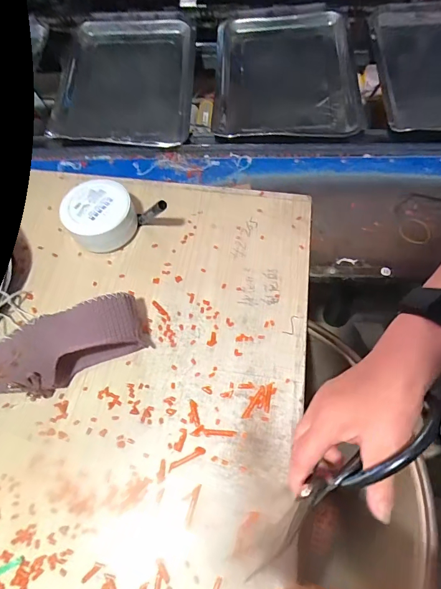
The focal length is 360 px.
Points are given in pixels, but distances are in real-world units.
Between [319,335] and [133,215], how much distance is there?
0.340 metres

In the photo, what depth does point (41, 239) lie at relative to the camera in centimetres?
57.6

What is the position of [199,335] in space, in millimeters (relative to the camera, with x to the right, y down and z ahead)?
(-30, 57, 502)

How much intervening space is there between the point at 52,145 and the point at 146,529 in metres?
0.666

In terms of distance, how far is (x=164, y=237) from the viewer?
0.578 m

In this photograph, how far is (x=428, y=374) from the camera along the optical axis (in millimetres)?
264

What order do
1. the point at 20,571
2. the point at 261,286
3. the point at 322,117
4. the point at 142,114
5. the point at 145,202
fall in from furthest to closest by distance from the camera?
1. the point at 142,114
2. the point at 322,117
3. the point at 145,202
4. the point at 261,286
5. the point at 20,571

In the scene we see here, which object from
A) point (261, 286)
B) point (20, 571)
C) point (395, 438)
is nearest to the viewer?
point (395, 438)

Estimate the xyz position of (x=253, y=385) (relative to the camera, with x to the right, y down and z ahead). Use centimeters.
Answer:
(4.3, 11.8, 47.2)

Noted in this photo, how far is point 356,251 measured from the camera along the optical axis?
1.918 feet

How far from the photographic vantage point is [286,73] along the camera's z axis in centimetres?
85.8

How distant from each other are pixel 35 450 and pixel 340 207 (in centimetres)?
57.5

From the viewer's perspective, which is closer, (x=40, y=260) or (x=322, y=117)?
(x=40, y=260)

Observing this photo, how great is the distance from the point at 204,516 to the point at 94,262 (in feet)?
1.250

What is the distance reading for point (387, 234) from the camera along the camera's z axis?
1.952 feet

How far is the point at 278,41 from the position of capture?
2.700 ft

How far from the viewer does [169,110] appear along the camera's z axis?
31.97 inches

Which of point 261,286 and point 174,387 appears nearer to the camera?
point 174,387

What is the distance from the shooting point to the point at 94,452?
437 mm

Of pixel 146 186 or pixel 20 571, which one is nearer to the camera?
pixel 20 571

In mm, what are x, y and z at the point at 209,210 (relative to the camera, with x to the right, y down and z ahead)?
(-18, -139, 603)

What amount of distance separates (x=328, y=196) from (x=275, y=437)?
16.16 inches

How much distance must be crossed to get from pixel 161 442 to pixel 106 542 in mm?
116
